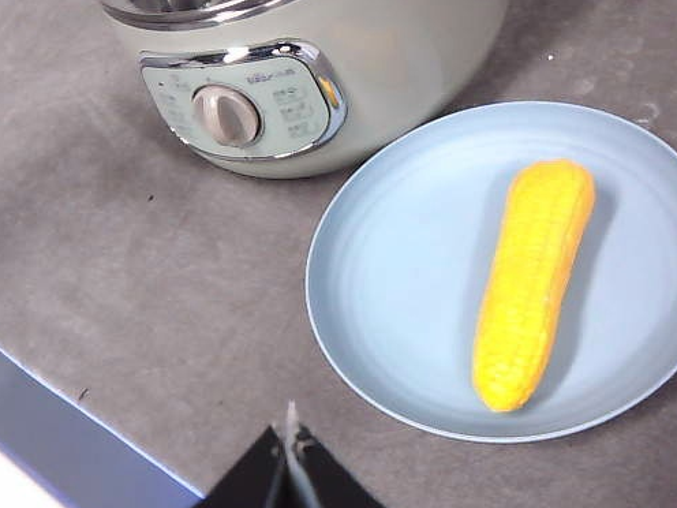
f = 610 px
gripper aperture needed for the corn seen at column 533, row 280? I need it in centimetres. 3.5 centimetres.
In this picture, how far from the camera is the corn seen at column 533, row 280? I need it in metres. 0.285 metres.
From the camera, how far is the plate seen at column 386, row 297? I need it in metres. 0.349 metres.
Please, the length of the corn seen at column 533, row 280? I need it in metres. 0.130 metres.
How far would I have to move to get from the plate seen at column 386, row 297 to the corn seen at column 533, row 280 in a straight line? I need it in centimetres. 8.6 centimetres.
